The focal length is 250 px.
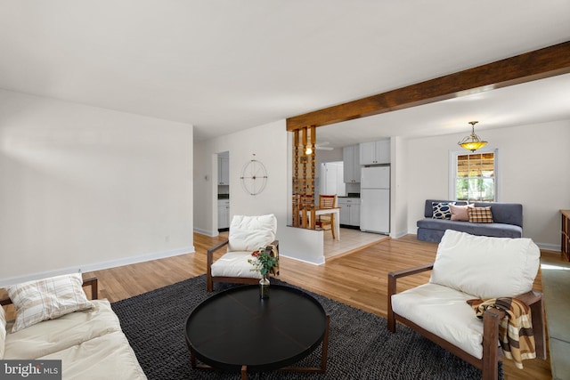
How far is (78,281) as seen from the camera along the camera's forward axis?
6.27 ft

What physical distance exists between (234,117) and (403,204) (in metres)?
4.82

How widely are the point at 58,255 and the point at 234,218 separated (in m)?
2.57

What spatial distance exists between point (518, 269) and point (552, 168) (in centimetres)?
481

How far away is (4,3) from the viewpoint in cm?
170

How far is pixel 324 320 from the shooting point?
1.79 meters

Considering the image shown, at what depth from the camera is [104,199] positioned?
3992mm

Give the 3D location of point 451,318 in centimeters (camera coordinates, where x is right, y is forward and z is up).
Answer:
(111, 167, -86)

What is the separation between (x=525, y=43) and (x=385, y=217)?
4718mm

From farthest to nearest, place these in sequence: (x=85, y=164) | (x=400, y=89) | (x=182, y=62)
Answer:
(x=85, y=164), (x=400, y=89), (x=182, y=62)

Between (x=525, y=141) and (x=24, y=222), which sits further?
(x=525, y=141)

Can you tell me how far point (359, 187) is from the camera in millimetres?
7680

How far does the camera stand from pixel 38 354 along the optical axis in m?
1.33

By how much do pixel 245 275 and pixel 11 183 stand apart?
332 centimetres

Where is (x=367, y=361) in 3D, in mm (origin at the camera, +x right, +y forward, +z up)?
(608, 1848, -1268)

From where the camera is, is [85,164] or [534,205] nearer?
[85,164]

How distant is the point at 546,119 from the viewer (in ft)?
15.3

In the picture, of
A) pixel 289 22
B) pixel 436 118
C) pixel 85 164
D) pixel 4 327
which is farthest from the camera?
pixel 436 118

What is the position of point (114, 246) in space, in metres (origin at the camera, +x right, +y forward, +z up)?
(-2.79, 4.09, -0.92)

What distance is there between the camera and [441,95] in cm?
287

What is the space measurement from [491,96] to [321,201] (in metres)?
3.83

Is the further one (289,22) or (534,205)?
(534,205)

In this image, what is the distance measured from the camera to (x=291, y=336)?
5.34ft
